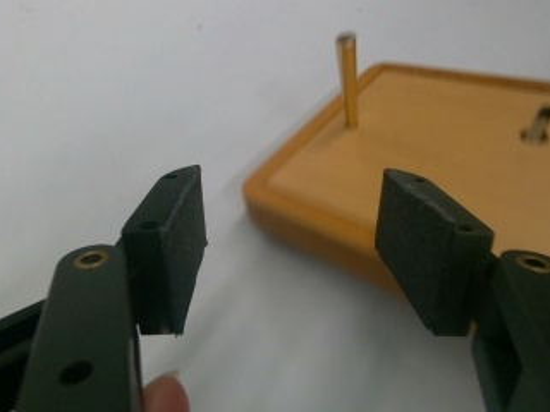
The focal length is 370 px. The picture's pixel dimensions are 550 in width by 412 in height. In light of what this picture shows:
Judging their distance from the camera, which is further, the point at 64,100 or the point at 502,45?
the point at 502,45

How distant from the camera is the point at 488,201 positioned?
138 millimetres

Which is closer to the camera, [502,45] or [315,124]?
[315,124]

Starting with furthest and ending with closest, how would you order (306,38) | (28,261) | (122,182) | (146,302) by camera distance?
(306,38)
(122,182)
(28,261)
(146,302)

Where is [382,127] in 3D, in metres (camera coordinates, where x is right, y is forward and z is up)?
(0.052, 0.181, 0.038)

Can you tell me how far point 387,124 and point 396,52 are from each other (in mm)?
87

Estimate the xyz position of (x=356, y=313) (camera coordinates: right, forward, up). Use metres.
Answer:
(0.033, 0.152, -0.044)

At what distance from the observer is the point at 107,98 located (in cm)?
19.1

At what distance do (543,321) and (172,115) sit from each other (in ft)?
0.58

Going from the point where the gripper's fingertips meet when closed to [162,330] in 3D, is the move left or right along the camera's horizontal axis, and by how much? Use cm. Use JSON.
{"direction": "left", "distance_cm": 2.6}

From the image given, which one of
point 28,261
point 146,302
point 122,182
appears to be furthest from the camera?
point 122,182

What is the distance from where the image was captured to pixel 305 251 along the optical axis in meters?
0.16

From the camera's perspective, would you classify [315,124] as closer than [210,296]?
No

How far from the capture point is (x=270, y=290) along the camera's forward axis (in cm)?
15.2

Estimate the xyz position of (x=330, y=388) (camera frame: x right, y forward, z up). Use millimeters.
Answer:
(20, 136, -67)

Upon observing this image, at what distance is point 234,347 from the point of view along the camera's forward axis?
0.454ft

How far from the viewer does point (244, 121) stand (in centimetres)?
19.6

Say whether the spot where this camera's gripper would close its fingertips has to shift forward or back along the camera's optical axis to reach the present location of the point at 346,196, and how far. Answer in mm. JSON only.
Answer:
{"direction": "forward", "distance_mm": 42}

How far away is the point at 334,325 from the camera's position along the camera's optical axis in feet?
0.49

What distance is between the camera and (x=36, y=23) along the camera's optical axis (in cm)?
21.3

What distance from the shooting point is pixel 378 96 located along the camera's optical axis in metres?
0.20

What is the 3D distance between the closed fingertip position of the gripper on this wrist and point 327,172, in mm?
59

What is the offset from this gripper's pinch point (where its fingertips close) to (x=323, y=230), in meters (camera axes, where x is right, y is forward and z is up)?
(0.016, 0.031, -0.014)

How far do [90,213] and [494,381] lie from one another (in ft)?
0.50

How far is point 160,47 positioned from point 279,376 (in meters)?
0.19

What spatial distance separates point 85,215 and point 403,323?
140mm

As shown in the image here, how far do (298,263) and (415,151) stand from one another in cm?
7.2
